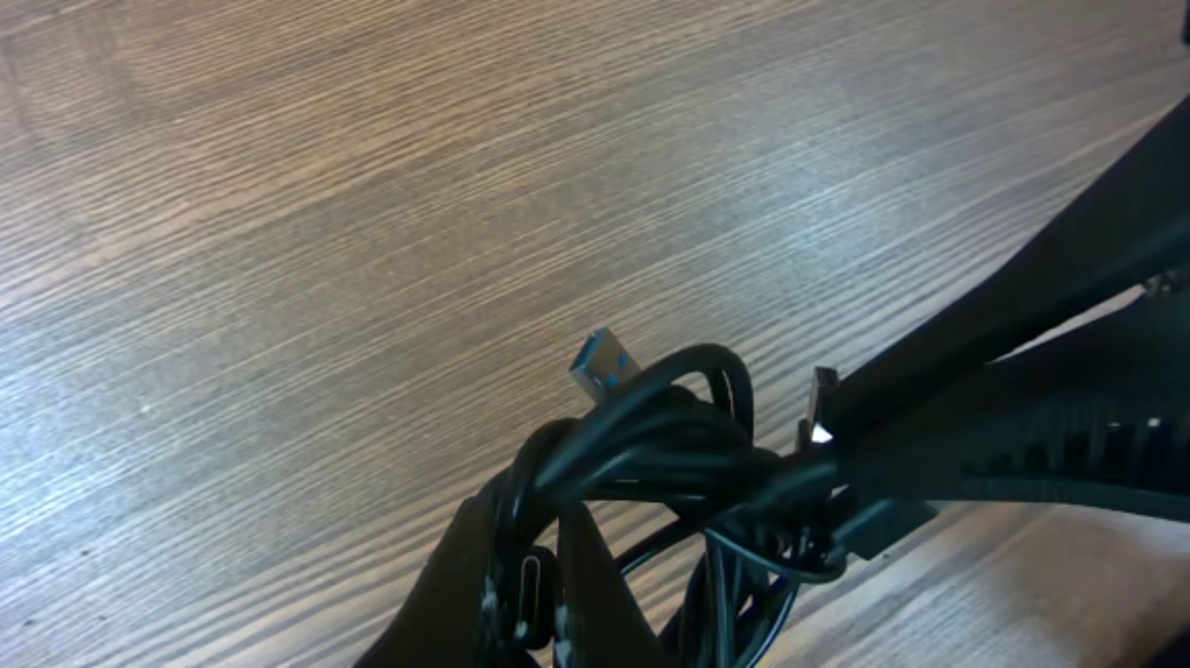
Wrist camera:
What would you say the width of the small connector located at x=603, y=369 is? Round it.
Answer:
1 cm
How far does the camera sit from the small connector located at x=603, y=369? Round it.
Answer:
12 cm
